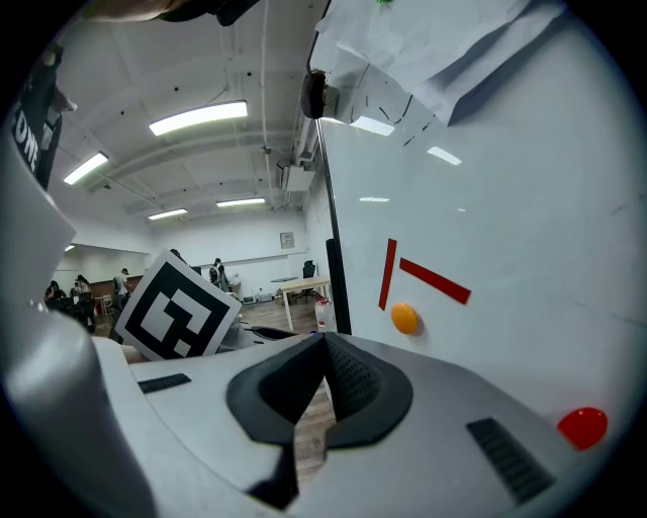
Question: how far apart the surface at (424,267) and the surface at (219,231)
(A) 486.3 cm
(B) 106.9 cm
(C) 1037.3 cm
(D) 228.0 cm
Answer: A

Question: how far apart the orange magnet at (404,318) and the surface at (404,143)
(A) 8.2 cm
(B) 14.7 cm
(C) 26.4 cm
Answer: B

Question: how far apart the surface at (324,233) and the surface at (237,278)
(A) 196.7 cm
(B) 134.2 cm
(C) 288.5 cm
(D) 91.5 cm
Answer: C

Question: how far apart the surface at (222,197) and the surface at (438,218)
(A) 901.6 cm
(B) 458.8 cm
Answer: B

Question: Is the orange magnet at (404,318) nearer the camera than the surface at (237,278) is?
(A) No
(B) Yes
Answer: B

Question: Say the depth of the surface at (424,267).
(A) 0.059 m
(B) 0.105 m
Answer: B

